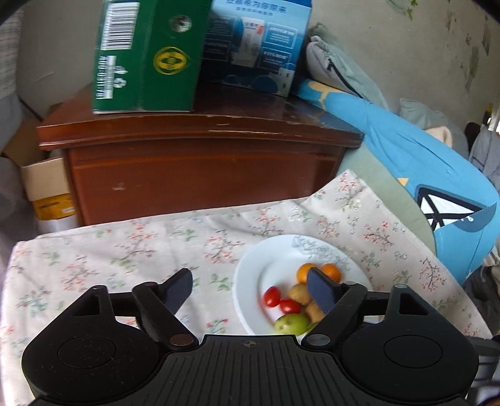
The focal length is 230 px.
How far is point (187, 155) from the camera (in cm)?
28.3
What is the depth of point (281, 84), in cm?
46.1
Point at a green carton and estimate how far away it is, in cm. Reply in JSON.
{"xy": [150, 42], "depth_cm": 16.7}
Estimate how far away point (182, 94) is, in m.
0.218
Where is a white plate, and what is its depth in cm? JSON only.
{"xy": [269, 264], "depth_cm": 31.5}
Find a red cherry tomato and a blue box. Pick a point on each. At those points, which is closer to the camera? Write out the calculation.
Red cherry tomato: pixel (271, 298), depth: about 25.8 cm
Blue box: pixel (252, 44), depth: about 40.3 cm
Depths: 25.8 < 40.3
Closer: red cherry tomato
